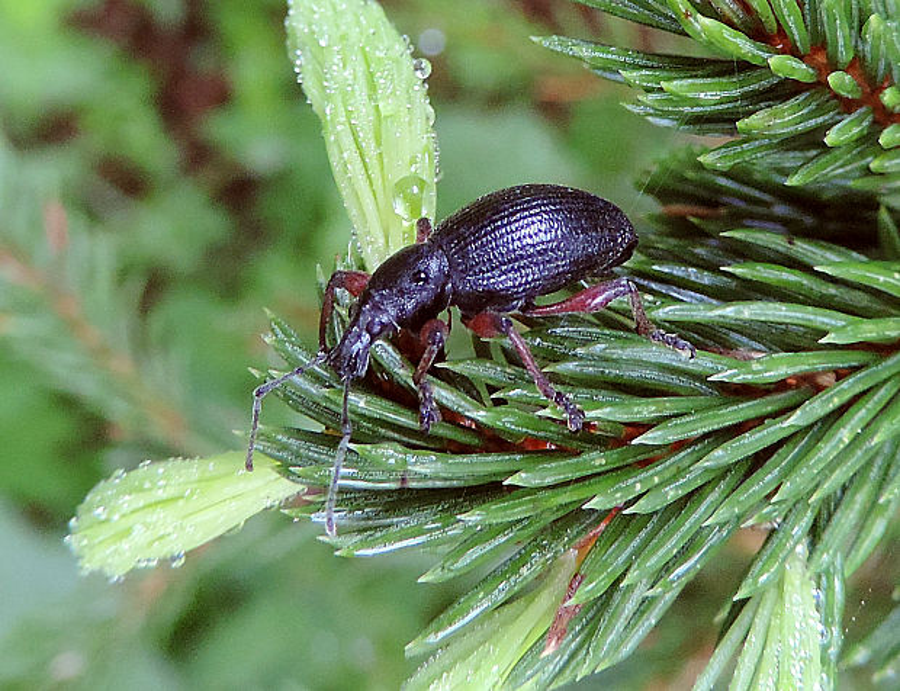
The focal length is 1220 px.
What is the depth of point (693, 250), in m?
0.032
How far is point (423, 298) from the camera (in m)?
0.040
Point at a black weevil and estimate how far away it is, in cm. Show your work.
Position in the image: (482, 289)
Opposite edges: (256, 398), (626, 219)
Size in the image = √((626 − 256)² + (398 − 219)²) = 411 px
True size ≈ 1.3 cm
Depth = focal length × true size / size in the image = 1220 × 1.3 / 411 = 3.9 cm
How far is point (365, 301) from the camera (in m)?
0.037
